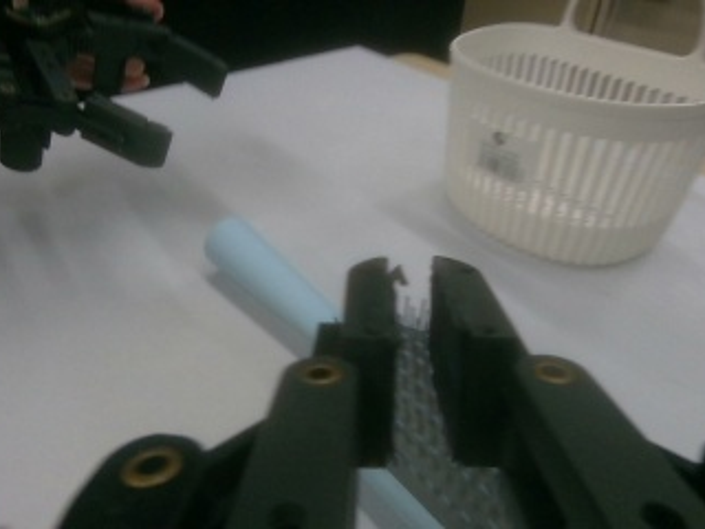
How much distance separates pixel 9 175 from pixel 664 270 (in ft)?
1.535

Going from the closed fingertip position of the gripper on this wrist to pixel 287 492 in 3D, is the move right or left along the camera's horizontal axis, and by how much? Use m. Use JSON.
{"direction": "left", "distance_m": 0.019}

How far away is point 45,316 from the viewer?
25.7cm

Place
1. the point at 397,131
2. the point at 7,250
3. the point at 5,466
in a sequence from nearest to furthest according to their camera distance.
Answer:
the point at 5,466, the point at 7,250, the point at 397,131

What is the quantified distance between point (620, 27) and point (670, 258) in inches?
59.83

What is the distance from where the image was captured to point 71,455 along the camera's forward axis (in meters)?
0.196

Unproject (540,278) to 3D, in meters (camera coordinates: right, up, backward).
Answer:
(0.111, -0.008, -0.278)

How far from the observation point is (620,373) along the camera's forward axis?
223mm

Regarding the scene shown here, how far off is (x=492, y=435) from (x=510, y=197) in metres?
0.222

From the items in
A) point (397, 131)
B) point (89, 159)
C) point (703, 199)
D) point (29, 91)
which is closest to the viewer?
point (29, 91)

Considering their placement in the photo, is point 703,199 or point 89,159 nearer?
point 703,199

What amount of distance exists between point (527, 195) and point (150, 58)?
245mm

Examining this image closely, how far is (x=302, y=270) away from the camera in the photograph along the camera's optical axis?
28.6 centimetres

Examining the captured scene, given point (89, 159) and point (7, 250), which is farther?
point (89, 159)

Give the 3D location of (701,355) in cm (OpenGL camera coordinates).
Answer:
(17.3, -4.5, -23.0)

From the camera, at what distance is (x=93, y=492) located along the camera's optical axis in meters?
0.052

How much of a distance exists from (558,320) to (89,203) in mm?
319

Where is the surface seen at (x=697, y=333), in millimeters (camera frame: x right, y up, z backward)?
(179, -36, -241)

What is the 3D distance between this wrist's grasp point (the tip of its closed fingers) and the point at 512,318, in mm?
158

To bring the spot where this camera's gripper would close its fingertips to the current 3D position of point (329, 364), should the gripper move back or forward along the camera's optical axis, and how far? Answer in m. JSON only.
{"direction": "back", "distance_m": 0.040}

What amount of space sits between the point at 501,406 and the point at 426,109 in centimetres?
45.0

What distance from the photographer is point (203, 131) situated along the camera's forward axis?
44.0 centimetres

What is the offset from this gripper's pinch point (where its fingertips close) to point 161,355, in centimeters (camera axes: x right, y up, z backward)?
(-10.5, -3.8, -12.4)

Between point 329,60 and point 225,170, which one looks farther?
point 329,60

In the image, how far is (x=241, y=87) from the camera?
1.730 ft

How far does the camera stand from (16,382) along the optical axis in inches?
8.81

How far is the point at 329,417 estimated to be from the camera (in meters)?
0.061
